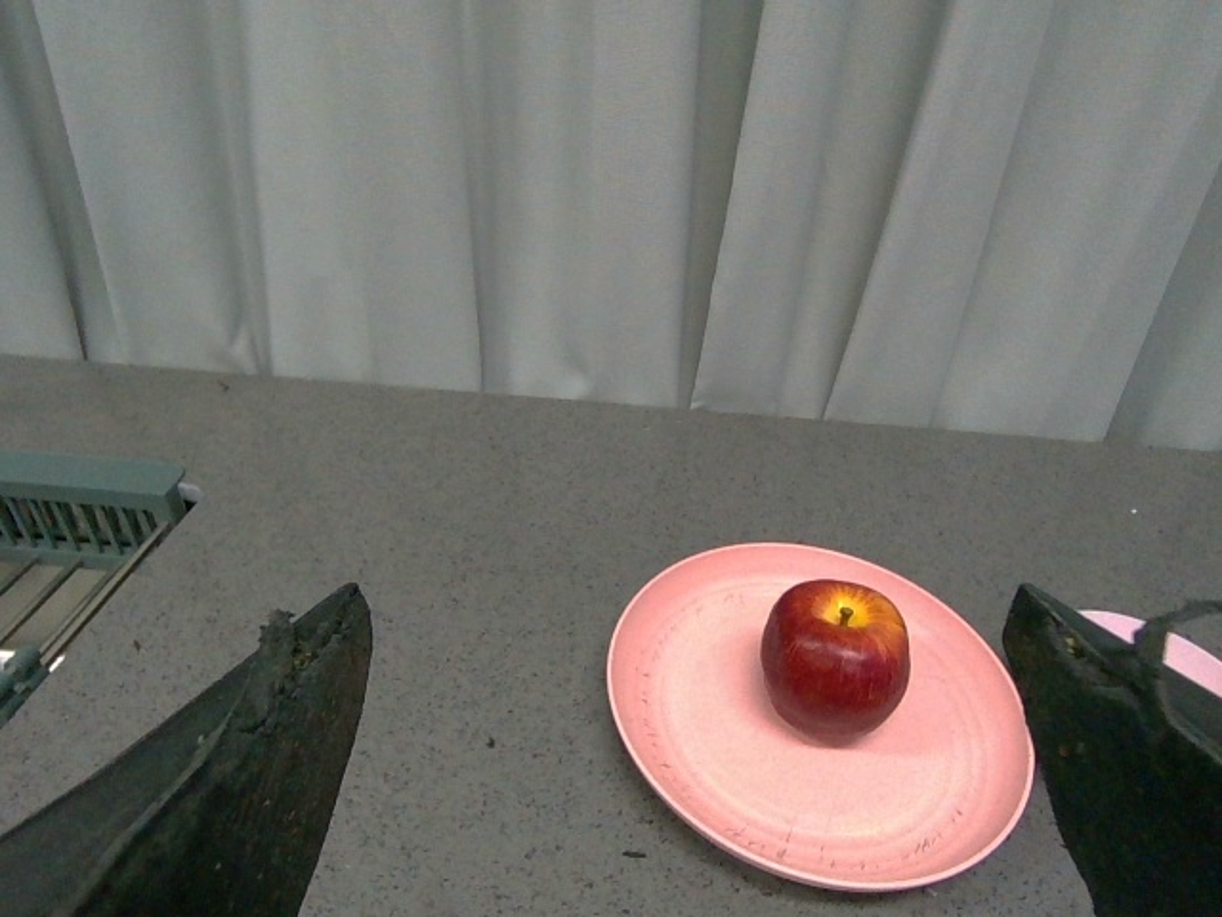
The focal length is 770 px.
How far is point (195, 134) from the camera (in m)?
0.652
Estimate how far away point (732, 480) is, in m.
0.639
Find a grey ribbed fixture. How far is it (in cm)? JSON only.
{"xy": [77, 505], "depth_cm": 60.1}
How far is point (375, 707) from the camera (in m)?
0.429
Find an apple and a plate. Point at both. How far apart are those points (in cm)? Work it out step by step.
Apple: at (835, 660), depth ≈ 37.8 cm
Plate: at (707, 734), depth ≈ 41.4 cm
Gap across the image ≈ 7.7 cm
Depth gap = 41.4 − 37.8 = 3.6 cm
Straight-line distance = √(gap across the image² + depth gap²) = √(7.7² + 3.6²) = 8.5 cm
